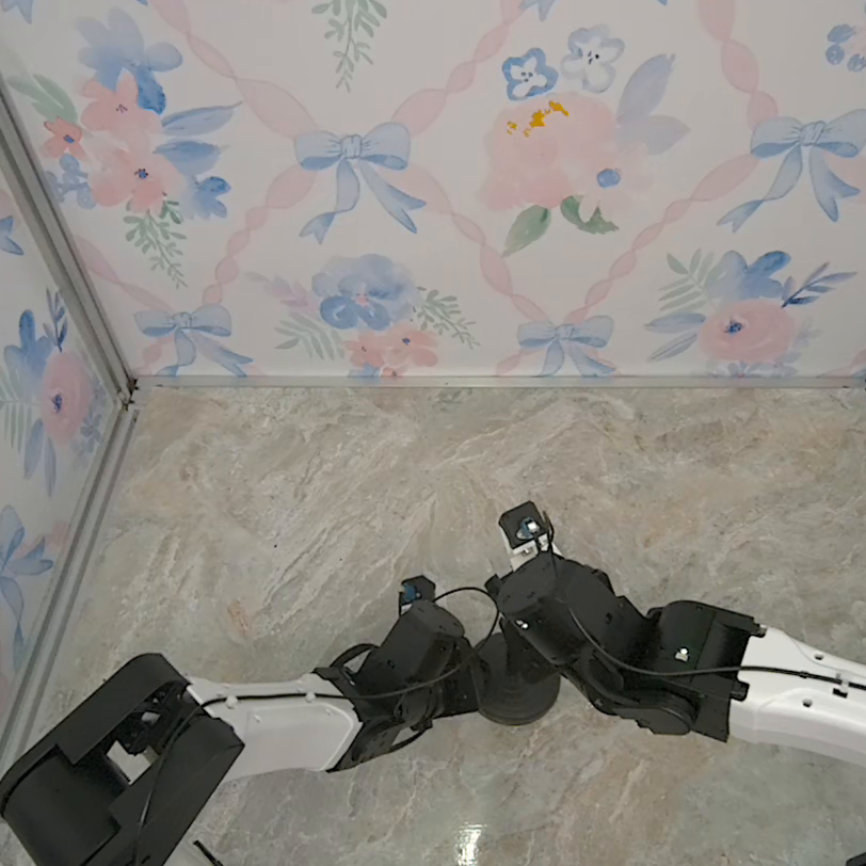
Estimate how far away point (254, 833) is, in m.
0.824
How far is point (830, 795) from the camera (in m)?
0.850
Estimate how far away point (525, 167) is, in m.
0.996
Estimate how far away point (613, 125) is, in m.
0.955
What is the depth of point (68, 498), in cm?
114.6
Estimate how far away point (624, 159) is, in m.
0.992
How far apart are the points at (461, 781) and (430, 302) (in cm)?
65.0
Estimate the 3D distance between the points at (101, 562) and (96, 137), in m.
0.527
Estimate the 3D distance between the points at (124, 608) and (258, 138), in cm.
59.9
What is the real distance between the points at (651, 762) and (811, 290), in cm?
70.1
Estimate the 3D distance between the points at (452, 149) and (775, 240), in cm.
45.4
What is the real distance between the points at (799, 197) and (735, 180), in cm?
9.3
